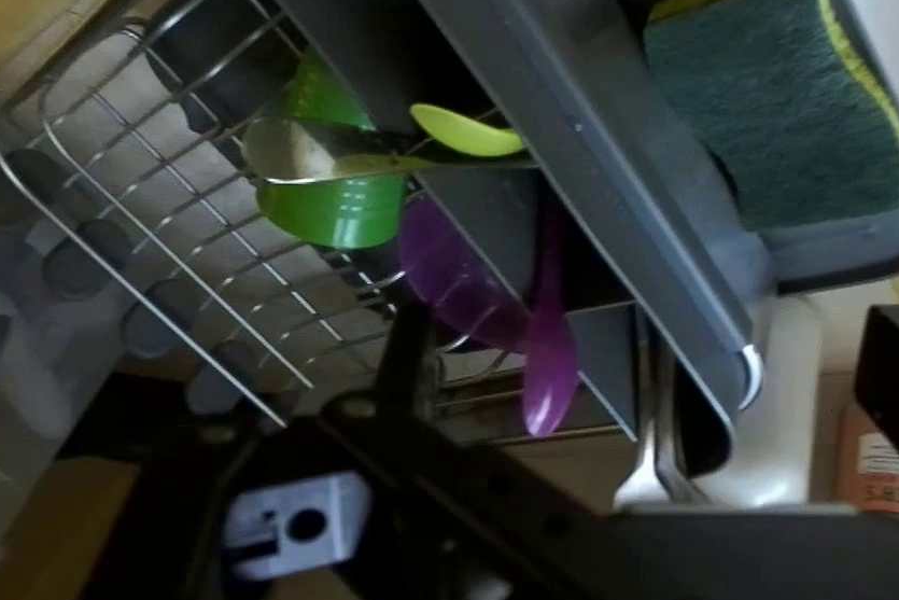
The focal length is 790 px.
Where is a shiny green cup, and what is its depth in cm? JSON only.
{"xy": [341, 214], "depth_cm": 37.5}
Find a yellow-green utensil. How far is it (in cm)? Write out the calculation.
Position in the image: (475, 139)
Edge pixels: (413, 118), (518, 151)
Span in the image = sqrt((518 - 413)**2 + (151 - 118)**2) = 110 px
True span ~ 3.7 cm
Distance from the camera = focal length * true span / span in the image = 790 * 3.7 / 110 = 26.6 cm
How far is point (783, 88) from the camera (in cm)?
31.2
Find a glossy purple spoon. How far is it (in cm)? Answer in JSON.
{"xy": [552, 354], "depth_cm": 31.5}
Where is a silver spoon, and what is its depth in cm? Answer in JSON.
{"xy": [298, 152], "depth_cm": 29.5}
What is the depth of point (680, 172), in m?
0.33
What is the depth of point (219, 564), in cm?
8.8
